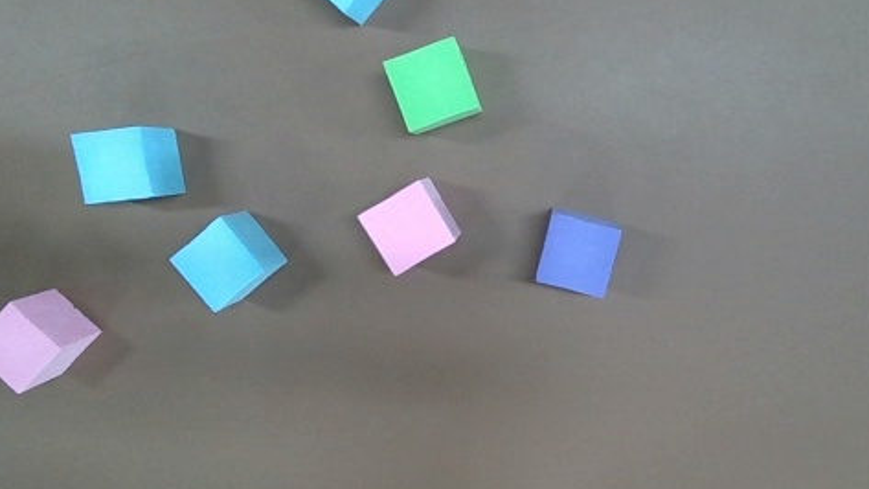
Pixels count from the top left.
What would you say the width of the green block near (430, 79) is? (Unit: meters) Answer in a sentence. In reality, the green block near (430, 79) is 0.061 m wide.
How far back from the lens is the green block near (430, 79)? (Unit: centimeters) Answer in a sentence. Seen from the camera, the green block near (430, 79) lies at a depth of 57.4 cm.
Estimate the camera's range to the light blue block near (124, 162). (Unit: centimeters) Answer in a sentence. The light blue block near (124, 162) lies at roughly 59.2 cm from the camera.
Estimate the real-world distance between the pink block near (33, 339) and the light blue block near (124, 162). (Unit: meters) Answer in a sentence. Measured in 3D, the distance from the pink block near (33, 339) to the light blue block near (124, 162) is 0.185 m.
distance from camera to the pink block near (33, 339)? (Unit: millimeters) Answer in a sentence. Looking through the camera, the pink block near (33, 339) is about 627 mm away.
